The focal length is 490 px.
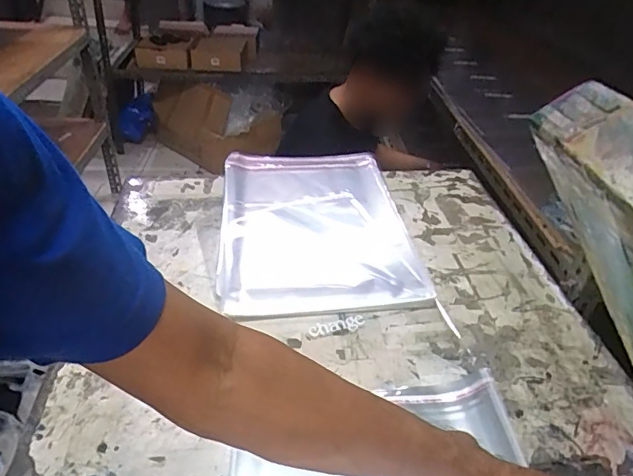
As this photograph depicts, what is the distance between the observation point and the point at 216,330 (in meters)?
0.339

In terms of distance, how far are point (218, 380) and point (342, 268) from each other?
1.462ft

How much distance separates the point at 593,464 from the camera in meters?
0.513

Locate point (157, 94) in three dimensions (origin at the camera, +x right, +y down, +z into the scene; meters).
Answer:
(-0.884, -0.795, 2.705)

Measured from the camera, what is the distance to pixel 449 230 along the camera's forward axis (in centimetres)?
84.7

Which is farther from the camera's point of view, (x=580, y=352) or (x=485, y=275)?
(x=485, y=275)

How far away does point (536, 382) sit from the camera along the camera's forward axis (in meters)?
0.598

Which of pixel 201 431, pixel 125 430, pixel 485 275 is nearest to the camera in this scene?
pixel 201 431

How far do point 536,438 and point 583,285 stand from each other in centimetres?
26.6

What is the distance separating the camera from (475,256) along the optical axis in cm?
79.6

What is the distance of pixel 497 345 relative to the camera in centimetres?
65.0

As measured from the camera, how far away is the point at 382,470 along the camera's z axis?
0.380 m

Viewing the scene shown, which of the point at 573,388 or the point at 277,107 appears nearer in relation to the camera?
the point at 573,388

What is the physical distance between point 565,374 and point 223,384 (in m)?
0.467

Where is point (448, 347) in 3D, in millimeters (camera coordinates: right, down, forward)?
(173, 143, 637)

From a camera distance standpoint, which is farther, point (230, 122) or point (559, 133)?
point (230, 122)

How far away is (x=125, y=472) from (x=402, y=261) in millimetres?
478

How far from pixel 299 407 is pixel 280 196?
0.590 metres

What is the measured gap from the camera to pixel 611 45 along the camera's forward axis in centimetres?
77.5

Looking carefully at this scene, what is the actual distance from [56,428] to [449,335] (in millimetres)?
482

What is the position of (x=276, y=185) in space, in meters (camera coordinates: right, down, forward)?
(-0.076, -0.099, 0.922)

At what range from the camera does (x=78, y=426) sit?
52.8cm

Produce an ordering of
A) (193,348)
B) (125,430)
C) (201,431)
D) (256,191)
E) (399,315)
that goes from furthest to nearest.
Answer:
1. (256,191)
2. (399,315)
3. (125,430)
4. (201,431)
5. (193,348)
